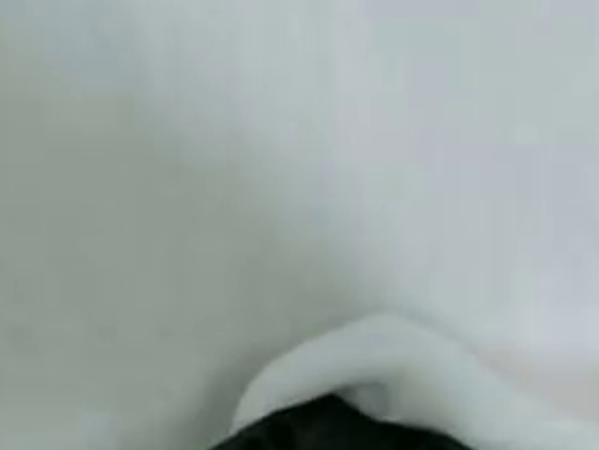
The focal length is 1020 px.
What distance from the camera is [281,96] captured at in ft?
0.405

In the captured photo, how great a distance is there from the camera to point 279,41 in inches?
4.79

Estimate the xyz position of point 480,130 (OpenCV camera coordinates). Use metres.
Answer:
(0.022, -0.011, 0.121)

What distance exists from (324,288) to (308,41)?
0.031m

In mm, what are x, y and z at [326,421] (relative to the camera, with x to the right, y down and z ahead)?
(3, 24, 124)

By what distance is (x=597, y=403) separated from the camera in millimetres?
128

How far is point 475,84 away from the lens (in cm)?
12.0

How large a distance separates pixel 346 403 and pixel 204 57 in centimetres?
4.6

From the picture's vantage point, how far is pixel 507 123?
12.0cm

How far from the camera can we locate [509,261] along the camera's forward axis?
0.411 feet

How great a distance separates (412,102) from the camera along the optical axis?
121 mm

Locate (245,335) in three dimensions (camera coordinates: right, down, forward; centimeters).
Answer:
(-0.7, 1.4, 13.3)

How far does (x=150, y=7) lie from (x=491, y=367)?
60 millimetres

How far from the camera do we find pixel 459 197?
4.88 inches

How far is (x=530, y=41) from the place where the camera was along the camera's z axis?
117mm
